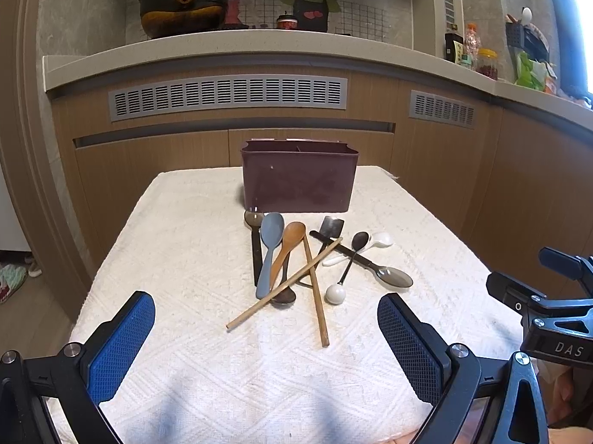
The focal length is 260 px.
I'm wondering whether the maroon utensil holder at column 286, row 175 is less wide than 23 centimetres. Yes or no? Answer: yes
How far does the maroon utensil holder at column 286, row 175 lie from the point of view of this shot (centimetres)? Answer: Close to 40.6 centimetres.
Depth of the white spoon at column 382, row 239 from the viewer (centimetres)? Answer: The white spoon at column 382, row 239 sits about 35.5 centimetres away.
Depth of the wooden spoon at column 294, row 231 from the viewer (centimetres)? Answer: Roughly 37.4 centimetres.
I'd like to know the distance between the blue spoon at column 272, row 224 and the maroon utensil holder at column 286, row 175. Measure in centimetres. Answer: That's roughly 8.2 centimetres.
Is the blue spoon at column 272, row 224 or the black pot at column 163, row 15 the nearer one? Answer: The blue spoon is closer.
